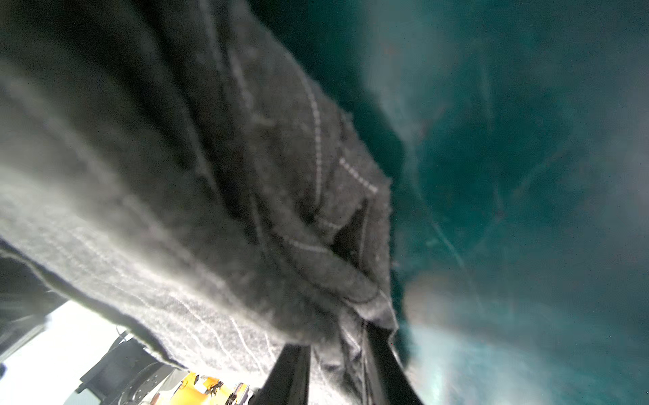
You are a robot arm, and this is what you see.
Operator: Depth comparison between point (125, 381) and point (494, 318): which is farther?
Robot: point (125, 381)
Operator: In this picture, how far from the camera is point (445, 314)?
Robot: roughly 7.2 centimetres
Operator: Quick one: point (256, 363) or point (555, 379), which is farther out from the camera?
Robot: point (256, 363)
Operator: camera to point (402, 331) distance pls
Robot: roughly 9.2 centimetres
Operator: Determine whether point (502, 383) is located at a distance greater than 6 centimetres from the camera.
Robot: yes
